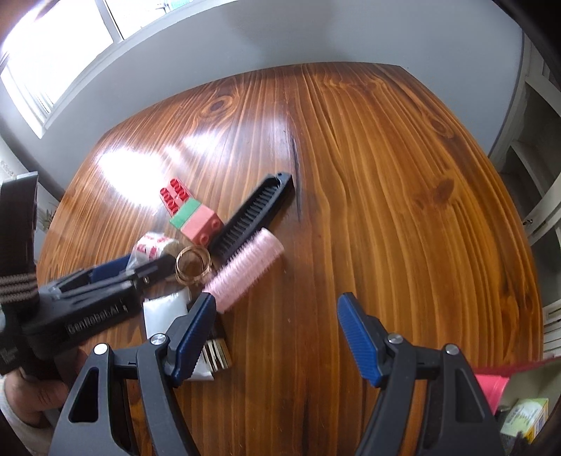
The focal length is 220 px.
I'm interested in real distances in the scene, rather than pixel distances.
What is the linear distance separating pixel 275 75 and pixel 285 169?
0.323m

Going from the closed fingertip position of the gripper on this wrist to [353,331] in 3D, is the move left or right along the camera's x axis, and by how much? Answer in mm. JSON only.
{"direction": "right", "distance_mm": 35}

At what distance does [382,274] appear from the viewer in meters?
0.156

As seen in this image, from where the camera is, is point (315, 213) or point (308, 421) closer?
point (308, 421)

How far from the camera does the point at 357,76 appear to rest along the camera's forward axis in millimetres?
325

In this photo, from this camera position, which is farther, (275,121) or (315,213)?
(275,121)

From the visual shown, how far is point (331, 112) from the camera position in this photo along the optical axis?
10.45 inches

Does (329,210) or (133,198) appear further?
(133,198)

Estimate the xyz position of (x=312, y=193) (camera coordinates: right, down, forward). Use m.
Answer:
(0.035, -0.045, 0.204)

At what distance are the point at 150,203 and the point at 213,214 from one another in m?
0.140

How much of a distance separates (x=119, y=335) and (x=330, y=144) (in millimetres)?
327

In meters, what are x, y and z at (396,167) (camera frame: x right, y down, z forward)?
(0.131, -0.079, 0.200)

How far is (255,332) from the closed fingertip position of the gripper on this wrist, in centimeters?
4.7

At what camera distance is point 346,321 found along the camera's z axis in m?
0.100

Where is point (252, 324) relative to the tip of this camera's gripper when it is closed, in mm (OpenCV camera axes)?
(-20, 29, 30)

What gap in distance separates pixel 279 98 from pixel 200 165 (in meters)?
0.186

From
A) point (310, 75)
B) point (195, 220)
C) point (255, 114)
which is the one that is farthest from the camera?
point (310, 75)

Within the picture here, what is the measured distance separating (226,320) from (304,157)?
0.607ft

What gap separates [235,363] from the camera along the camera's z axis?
147mm

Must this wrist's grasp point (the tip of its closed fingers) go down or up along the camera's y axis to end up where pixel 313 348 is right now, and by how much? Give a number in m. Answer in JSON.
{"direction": "down", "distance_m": 0.043}

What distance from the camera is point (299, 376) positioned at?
134mm

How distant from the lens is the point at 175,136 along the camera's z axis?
32.3 cm

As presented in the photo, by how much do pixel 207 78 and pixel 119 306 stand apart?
64.3cm

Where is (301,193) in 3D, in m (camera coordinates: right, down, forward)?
(0.024, -0.045, 0.206)

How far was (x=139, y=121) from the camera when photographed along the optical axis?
0.438m

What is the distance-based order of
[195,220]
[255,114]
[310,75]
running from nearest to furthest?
[195,220], [255,114], [310,75]

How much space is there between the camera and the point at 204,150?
27.7cm
